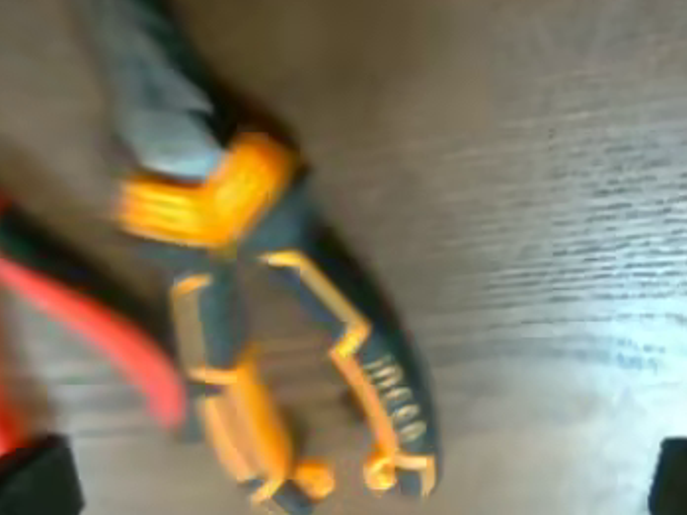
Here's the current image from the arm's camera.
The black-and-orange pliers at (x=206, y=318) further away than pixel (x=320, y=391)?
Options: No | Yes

No

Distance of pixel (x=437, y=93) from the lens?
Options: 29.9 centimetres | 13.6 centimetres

13.6 centimetres

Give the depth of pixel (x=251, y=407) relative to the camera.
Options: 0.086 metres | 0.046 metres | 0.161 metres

0.161 metres

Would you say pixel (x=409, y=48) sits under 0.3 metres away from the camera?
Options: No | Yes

Yes

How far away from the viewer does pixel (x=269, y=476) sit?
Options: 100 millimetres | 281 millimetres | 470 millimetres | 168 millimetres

168 millimetres

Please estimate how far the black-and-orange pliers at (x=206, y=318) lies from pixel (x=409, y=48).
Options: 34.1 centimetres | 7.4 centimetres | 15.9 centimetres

7.4 centimetres

